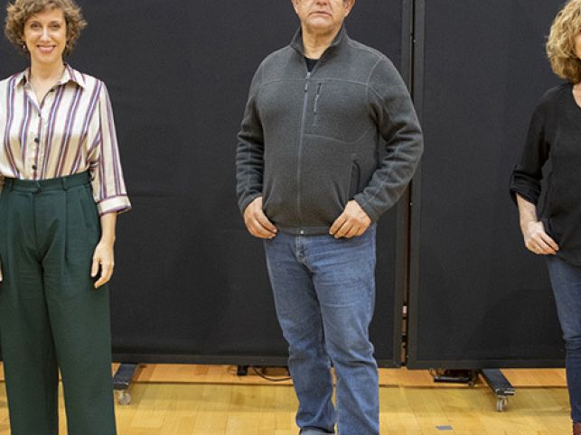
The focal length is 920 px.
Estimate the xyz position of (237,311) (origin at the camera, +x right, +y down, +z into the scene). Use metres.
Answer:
(-0.24, 0.42, 4.07)

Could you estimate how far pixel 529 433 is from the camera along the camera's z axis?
362cm

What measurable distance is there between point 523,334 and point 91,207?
83.6 inches

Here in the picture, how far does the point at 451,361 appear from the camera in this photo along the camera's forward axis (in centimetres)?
408

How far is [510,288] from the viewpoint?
4.05m

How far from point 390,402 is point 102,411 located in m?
1.49

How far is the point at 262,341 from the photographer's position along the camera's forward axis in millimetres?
4079

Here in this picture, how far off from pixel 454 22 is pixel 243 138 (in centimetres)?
137

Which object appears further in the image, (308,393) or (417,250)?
(417,250)

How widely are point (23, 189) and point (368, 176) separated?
1.06 m

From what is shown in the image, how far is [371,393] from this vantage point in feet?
9.67

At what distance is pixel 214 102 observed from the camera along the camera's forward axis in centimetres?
398

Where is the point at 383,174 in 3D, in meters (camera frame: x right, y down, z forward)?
(0.28, -0.13, 2.81)

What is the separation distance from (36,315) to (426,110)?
1935 millimetres

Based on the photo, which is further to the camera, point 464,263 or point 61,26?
point 464,263

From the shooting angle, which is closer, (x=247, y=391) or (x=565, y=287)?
(x=565, y=287)

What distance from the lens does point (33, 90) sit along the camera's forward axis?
2.79 meters

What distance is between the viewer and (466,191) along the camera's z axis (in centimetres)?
402

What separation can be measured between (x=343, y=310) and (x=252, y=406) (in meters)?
1.22

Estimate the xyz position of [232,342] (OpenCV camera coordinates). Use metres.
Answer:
(-0.26, 0.56, 4.08)

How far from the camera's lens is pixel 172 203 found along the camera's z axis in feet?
13.2
